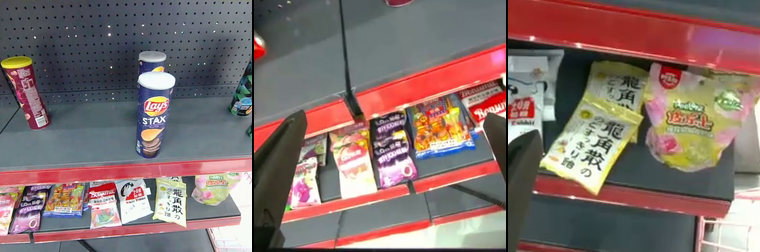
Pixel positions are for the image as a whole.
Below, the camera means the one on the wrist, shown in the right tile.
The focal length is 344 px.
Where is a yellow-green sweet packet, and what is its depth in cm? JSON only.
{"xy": [591, 137], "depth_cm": 67.0}
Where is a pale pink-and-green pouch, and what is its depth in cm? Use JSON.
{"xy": [693, 123], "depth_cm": 58.3}
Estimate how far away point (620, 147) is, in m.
0.667
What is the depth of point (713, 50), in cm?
29.5
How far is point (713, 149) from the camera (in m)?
0.619
